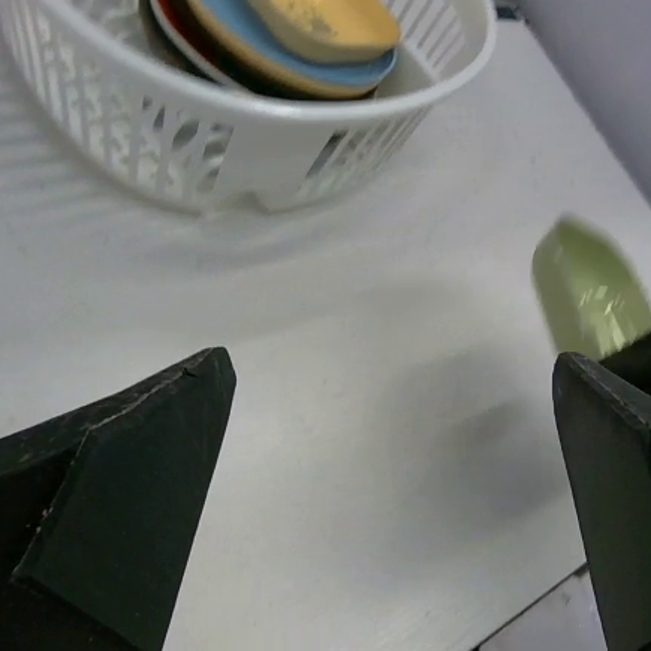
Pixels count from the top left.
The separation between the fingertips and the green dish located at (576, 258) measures 31.4 cm.
